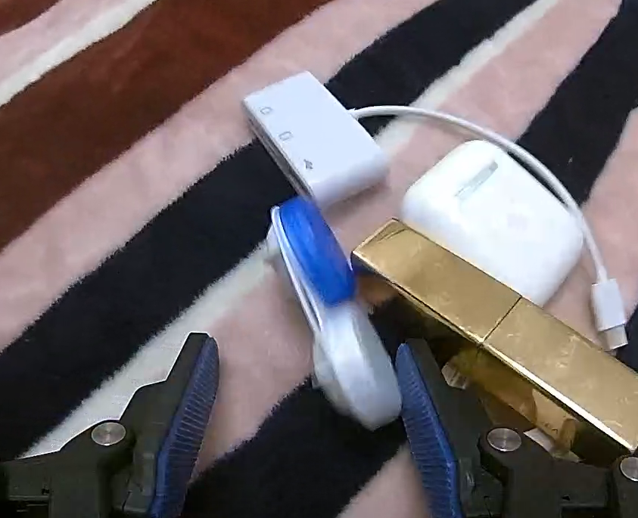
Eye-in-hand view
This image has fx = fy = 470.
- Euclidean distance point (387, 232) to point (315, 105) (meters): 0.054
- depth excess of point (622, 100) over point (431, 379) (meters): 0.064
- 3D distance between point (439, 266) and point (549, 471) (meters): 0.059
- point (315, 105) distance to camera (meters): 0.149
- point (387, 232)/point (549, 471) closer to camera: point (549, 471)
